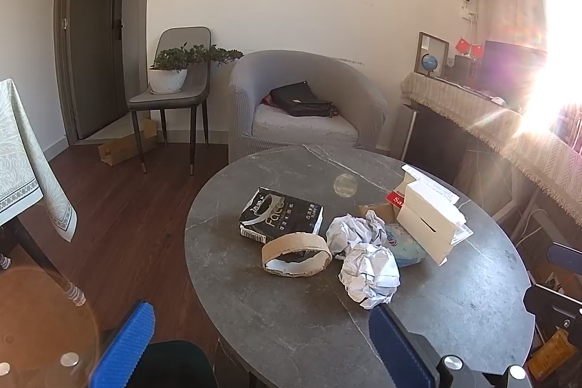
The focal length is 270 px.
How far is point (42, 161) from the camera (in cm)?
45.1
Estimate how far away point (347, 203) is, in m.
0.34
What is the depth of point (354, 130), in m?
1.12
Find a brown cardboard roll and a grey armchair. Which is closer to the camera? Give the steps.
Brown cardboard roll: at (292, 242), depth ≈ 22.2 cm
Grey armchair: at (257, 126), depth ≈ 109.7 cm
Comparison: 22.2 < 109.7
Answer: brown cardboard roll
